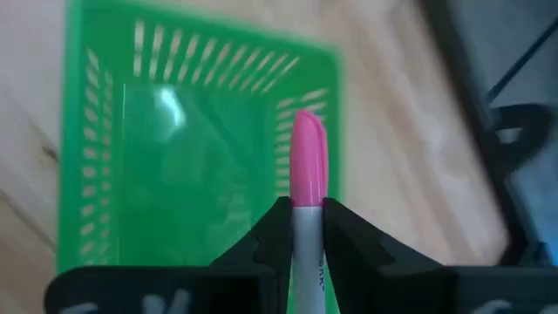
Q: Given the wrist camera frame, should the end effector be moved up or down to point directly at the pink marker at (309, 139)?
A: Up.
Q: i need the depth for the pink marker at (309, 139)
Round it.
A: 10 centimeters.
